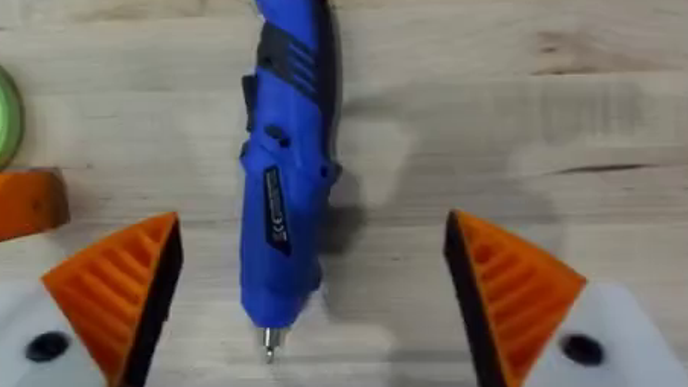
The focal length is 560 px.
Quick one: depth of the blue screwdriver at (286,160) (millimetres)? Answer: I'd say 315 mm.
Need depth of the spot at (530,230) from the camera. Measure in millimetres. Answer: The depth is 359 mm.
Is the spot at (521,125) more distant from the camera than 190 mm? Reply YES or NO. Answer: YES
Distance of the spot at (557,137) from the lens (millimetres)? Answer: Approximately 355 mm.
Tell me the distance from the camera to the spot at (314,195). Measure in millimetres. Answer: The camera is 323 mm from the spot at (314,195).
Depth estimate for the spot at (201,116), please. Measure in millimetres. Answer: Maybe 355 mm.
